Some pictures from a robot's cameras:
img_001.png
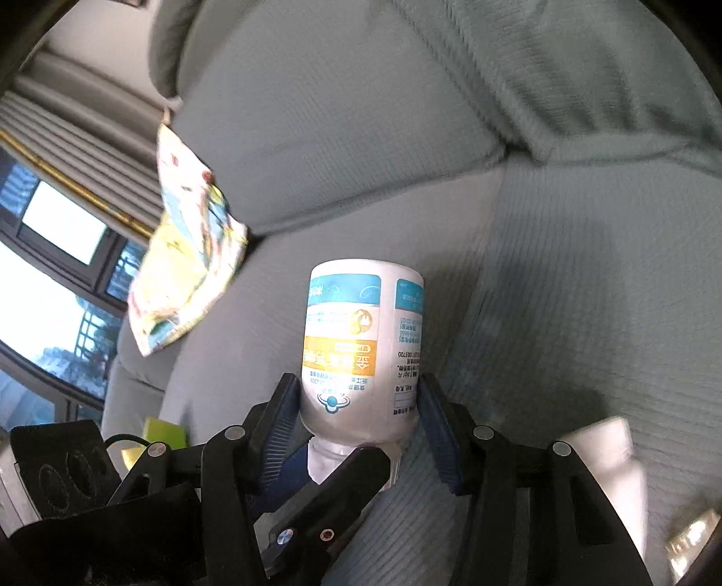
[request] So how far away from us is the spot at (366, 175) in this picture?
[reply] Estimated at 270 millimeters.
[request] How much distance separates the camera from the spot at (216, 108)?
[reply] Estimated at 282 millimeters.
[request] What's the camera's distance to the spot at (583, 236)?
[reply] The camera is 133 millimeters from the spot at (583, 236).
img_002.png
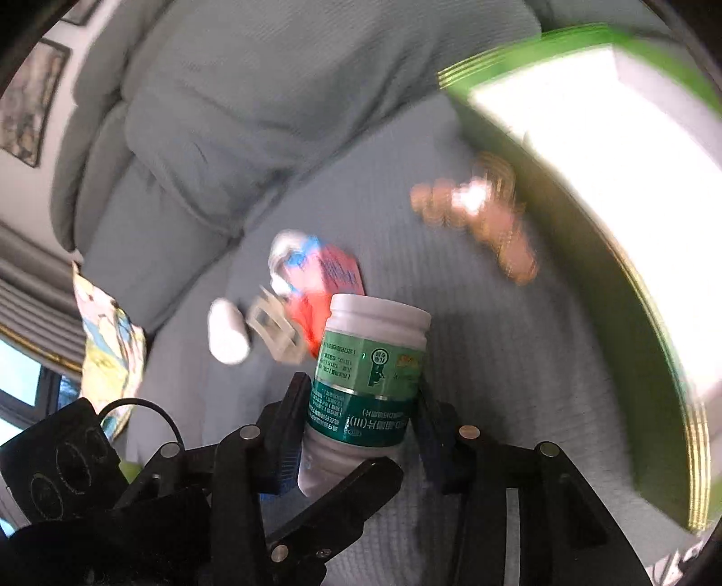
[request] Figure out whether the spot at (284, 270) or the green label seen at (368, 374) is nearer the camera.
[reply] The green label seen at (368, 374) is the nearer one.
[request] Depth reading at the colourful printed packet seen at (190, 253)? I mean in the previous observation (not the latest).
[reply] It's roughly 603 millimeters from the lens.
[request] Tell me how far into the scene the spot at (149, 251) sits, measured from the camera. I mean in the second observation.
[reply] I'd say 460 millimeters.
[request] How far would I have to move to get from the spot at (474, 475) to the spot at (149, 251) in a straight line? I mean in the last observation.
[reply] About 646 millimeters.
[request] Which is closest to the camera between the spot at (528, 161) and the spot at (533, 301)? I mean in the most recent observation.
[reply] The spot at (528, 161), I think.
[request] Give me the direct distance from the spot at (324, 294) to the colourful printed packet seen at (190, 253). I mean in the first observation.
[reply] Around 662 millimeters.
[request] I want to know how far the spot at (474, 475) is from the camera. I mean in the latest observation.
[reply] Maybe 62 millimeters.
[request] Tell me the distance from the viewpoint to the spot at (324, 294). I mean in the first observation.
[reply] About 107 millimeters from the camera.
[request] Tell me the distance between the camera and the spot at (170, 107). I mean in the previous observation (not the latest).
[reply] Roughly 430 millimeters from the viewpoint.
